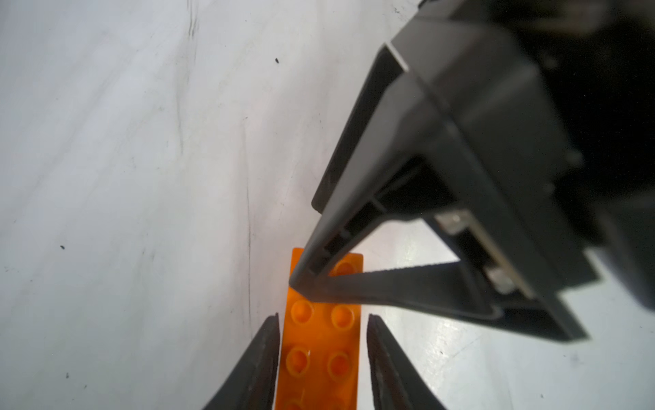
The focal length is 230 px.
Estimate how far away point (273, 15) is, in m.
0.204
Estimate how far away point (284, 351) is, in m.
0.085
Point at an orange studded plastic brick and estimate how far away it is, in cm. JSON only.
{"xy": [319, 359], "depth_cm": 8.4}
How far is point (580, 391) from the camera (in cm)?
13.5
